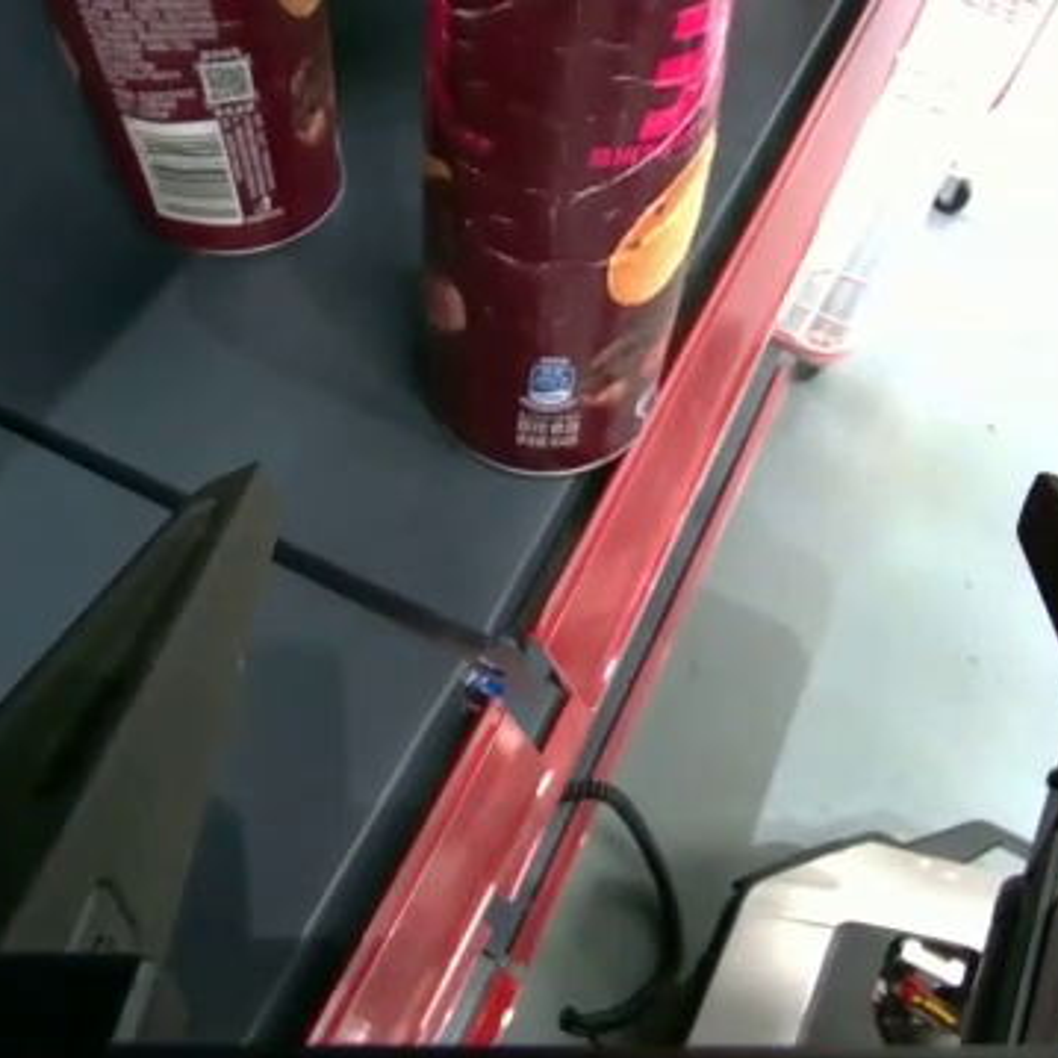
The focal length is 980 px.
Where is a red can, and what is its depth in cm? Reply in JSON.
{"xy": [207, 72], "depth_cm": 24.6}
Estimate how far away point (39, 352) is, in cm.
27.5
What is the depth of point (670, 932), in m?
1.103
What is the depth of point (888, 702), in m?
1.293
